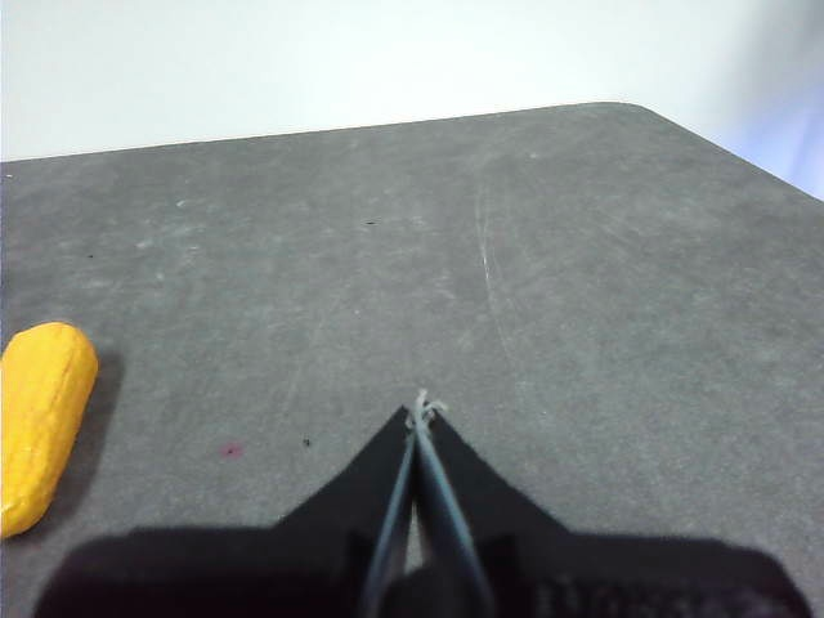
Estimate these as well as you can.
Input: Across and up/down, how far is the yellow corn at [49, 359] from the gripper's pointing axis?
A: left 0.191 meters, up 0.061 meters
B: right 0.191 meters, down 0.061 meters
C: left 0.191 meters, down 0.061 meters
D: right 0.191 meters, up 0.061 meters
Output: C
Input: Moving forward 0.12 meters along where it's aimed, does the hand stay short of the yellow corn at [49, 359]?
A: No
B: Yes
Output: B
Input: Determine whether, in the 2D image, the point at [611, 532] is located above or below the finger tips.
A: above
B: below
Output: B
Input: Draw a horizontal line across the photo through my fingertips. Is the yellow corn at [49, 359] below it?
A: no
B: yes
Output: A
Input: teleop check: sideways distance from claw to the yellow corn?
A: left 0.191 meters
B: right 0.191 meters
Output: A
